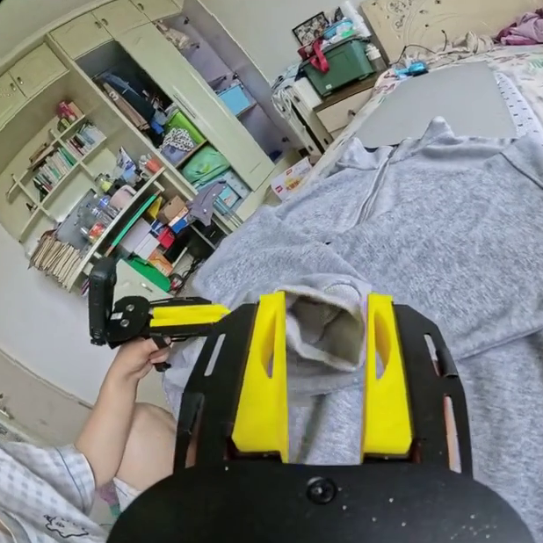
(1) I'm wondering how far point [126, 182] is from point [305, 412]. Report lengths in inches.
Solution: 99.3 in.
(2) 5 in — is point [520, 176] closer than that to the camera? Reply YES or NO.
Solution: NO.
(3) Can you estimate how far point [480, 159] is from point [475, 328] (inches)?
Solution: 11.7 in.
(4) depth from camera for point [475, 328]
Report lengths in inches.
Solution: 5.8 in.
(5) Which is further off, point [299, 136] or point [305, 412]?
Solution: Point [299, 136].
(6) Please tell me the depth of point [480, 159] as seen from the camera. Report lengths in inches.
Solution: 10.7 in.
